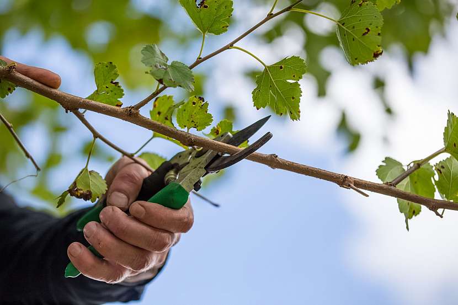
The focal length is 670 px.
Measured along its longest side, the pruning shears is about 20.5 cm.
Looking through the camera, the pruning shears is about 54.0 cm away.
